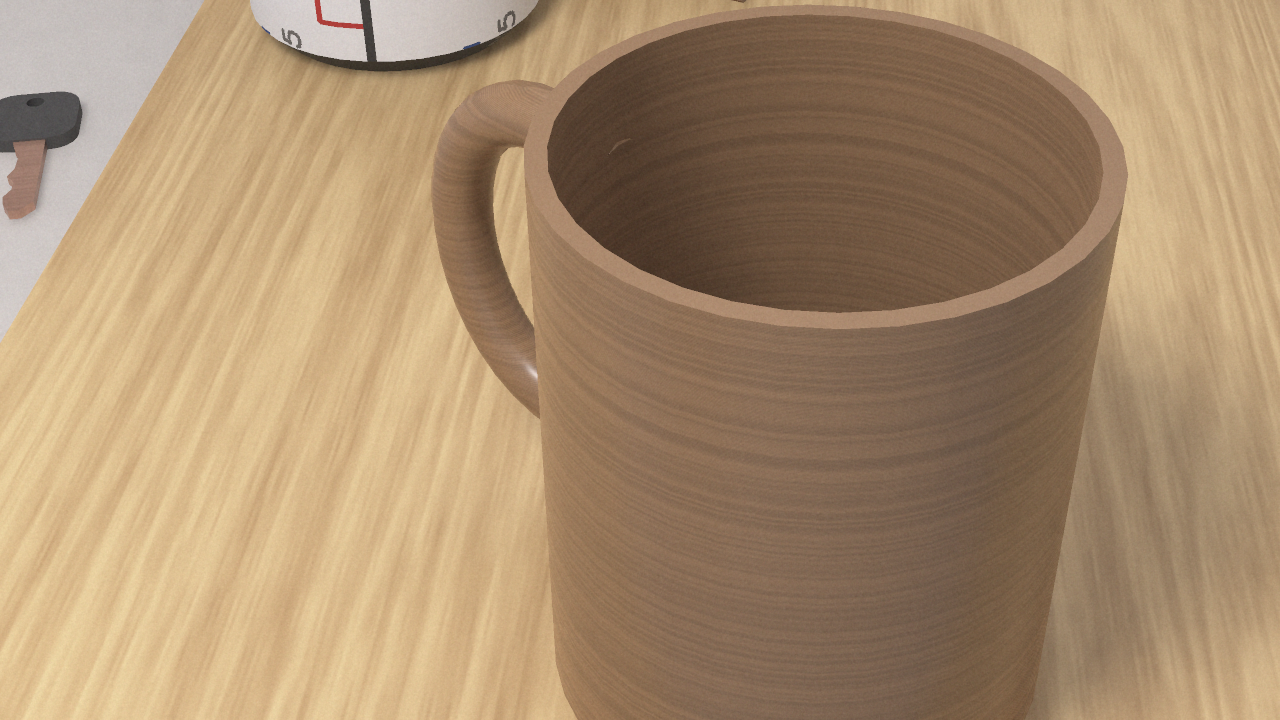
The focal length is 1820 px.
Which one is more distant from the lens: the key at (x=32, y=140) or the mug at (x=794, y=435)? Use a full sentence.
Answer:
Of the two, the key at (x=32, y=140) and the mug at (x=794, y=435), the farther is the key.
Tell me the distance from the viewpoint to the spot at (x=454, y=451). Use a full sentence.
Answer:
The estimated depth of the spot at (x=454, y=451) from the camera is 32.3 centimeters.
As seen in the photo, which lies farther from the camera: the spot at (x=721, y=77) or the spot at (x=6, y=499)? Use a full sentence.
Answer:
Given the spot at (x=721, y=77) and the spot at (x=6, y=499), the farther one from the lens is the spot at (x=6, y=499).
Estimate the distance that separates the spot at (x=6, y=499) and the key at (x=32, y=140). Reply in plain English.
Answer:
Straight-line distance, the spot at (x=6, y=499) to the key at (x=32, y=140): 11.8 centimeters.
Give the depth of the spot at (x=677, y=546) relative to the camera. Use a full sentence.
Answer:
The picture puts the spot at (x=677, y=546) at a depth of 23.0 centimeters.
